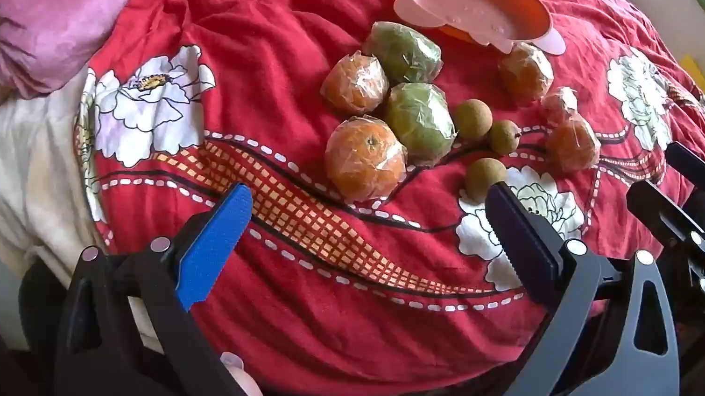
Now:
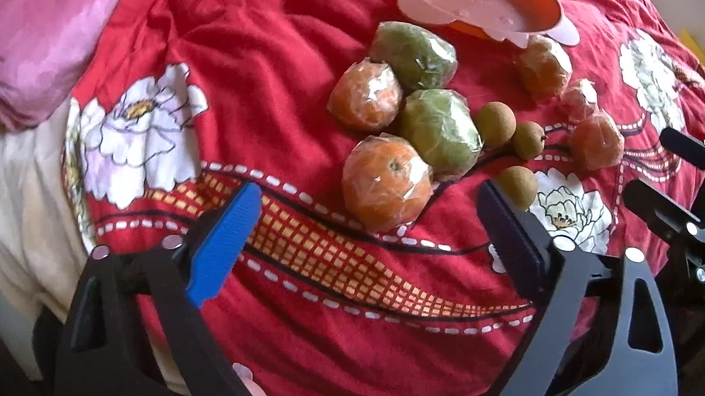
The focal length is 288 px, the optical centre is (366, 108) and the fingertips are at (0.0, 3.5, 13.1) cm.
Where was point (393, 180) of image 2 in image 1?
[369, 153]
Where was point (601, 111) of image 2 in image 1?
[578, 116]
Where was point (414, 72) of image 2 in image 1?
[400, 67]
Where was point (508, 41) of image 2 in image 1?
[492, 46]
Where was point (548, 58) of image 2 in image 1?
[528, 63]
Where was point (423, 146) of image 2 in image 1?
[400, 129]
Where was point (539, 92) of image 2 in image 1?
[519, 94]
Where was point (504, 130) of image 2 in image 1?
[480, 125]
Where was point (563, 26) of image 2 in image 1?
[550, 37]
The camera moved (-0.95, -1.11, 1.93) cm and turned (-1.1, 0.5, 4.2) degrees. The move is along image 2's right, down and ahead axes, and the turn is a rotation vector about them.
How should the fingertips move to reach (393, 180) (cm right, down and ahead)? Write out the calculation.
Match in image 1: (369, 153)
Lens distortion: small
With the camera's turn undone = (369, 153) rotated by (1.1, -0.5, -4.2) degrees = (370, 147)
Shift in y = 147 − 180 = -33 px
Pixels from centre = 147 − 108 = 39 px
Depth = (focal length × move down − pixels from centre × move ahead) / shift = (288 × (-1.11) − 39 × 1.93) / (-33) = (-319.68 − 75.27) / (-33) = -394.95 / (-33) = 12.0 cm
Right of the camera = (x − centre x) × depth / focal length = (393 − 366) × 12.0 / 288 = 1.1 cm
Down from the camera = (y − centre y) × depth / focal length = (180 − 108) × 12.0 / 288 = 3.0 cm
Offset = (right, down, depth) − fingertips = (1.1, 3.0, 12.0) − (0.0, 3.5, 13.1) = (1.1, -0.5, -1.1) cm
Between the fingers? yes
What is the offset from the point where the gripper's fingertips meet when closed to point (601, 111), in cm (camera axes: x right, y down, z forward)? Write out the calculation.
Match in image 1: (578, 116)
Lens distortion: too large to triangulate
Estimated depth ≈ 14.9 cm
Right of the camera ≈ 16.1 cm
Down from the camera ≈ 0.2 cm
Offset = (right, down, depth) − fingertips = (16.1, 0.2, 14.9) − (0.0, 3.5, 13.1) = (16.1, -3.3, 1.8) cm
Between the fingers? no
